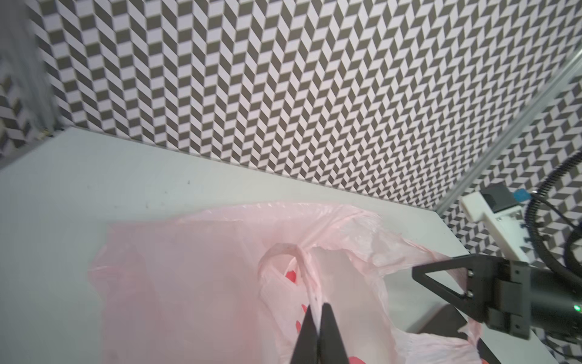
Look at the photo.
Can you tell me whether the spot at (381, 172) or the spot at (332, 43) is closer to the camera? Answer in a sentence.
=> The spot at (381, 172) and the spot at (332, 43) differ in depth, and the closer of them is the spot at (332, 43).
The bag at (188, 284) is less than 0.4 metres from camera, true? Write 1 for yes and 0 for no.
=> 1
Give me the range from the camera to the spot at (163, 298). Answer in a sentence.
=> The spot at (163, 298) sits 0.277 metres from the camera.
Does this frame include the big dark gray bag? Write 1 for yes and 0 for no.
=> 0
